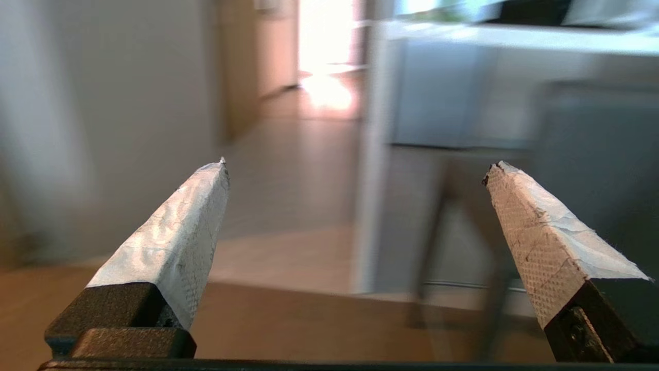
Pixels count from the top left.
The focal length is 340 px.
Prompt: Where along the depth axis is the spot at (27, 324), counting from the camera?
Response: 95.8 centimetres.

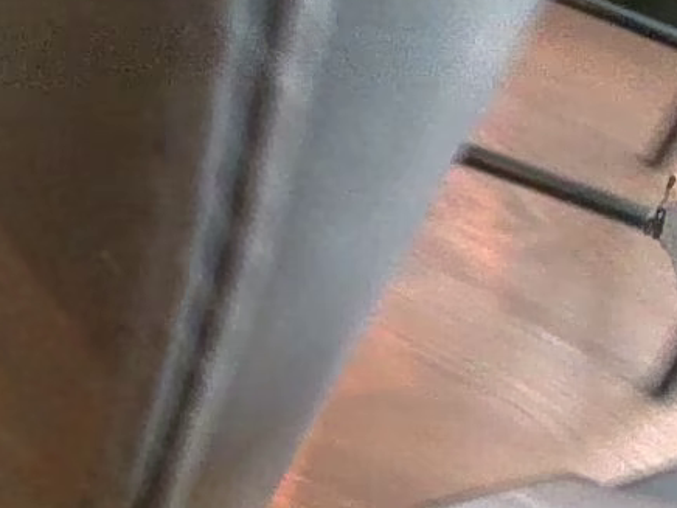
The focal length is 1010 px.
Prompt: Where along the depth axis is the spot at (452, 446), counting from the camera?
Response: 98.1 centimetres.

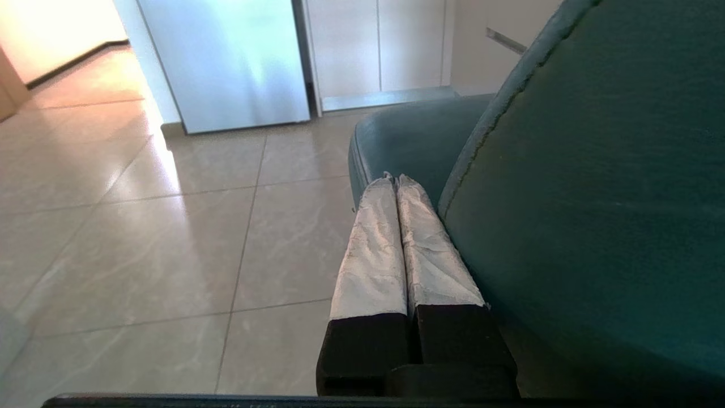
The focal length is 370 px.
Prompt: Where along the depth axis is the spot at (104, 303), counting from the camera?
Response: 95.4 centimetres.

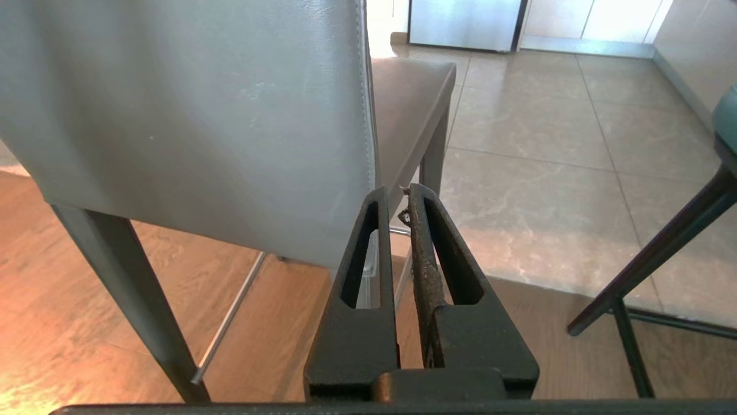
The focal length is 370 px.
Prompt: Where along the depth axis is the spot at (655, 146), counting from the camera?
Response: 136.6 centimetres.

